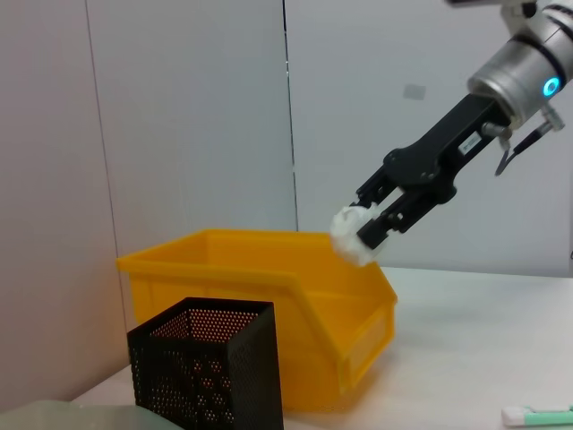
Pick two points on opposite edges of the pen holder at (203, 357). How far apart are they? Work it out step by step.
Physical size ≈ 9.8 cm
Edges: (132, 364), (277, 364)
Apparent size = 277 − 132 = 145 px
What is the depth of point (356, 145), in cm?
84.4
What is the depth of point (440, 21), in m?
0.761
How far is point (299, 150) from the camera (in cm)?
88.4
